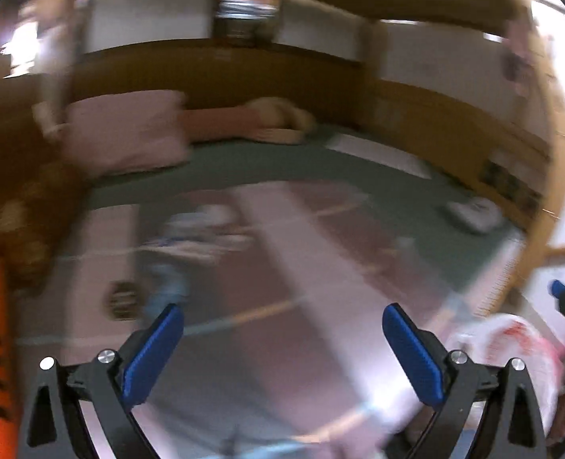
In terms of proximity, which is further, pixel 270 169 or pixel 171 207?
pixel 270 169

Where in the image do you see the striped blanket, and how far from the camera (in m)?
[275,268], 0.440 m

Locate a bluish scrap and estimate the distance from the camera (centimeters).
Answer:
(169,288), 36.6 centimeters

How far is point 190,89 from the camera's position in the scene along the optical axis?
110.9 cm

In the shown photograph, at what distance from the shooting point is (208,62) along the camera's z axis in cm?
106.6

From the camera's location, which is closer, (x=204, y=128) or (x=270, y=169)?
(x=270, y=169)

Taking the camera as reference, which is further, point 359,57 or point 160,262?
point 359,57

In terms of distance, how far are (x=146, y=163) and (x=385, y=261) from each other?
75.4 centimetres

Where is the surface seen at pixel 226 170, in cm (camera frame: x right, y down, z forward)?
(-18.1, -19.2, 76.4)

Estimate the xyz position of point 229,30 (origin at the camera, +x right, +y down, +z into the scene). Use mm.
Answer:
(-319, -1227, 1103)

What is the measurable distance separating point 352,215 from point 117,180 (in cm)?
72.4

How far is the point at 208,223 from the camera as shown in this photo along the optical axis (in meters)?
0.442

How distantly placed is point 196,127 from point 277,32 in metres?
0.868

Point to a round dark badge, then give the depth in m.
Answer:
[121,305], 0.317 m

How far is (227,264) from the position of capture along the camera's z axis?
1.415 ft

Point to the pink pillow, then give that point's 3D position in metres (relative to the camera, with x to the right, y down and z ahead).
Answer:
(124, 135), at (-0.544, -0.332, 0.674)

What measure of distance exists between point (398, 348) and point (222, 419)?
0.245 meters

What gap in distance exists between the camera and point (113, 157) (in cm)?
64.1

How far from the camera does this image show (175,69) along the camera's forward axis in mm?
1008

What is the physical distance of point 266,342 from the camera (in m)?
0.317

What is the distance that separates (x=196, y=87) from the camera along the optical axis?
1118mm
